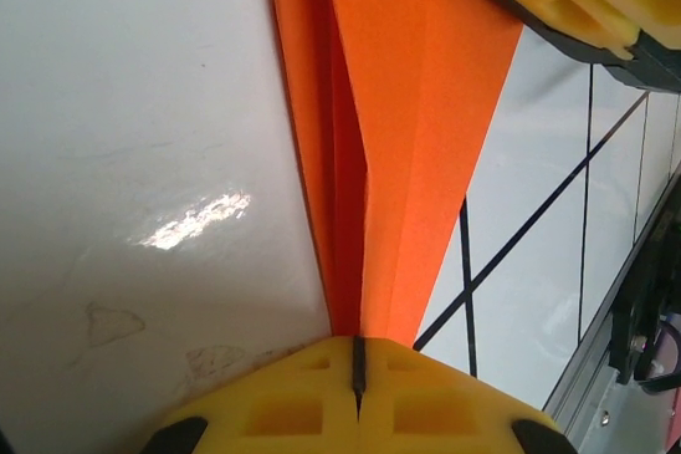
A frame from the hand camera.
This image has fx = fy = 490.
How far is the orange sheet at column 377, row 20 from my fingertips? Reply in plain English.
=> The separation between the fingertips and the orange sheet at column 377, row 20 measures 6.3 cm.
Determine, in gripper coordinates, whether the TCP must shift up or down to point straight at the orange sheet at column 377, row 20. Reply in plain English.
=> For pointing at the orange sheet at column 377, row 20, the required vertical shift in the end effector's frame is up.
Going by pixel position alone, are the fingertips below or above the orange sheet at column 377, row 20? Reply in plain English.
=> In the photo, the fingertips are below the orange sheet at column 377, row 20.
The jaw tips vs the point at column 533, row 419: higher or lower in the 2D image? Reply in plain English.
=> In the 2D image, the jaw tips appear higher than the point at column 533, row 419.
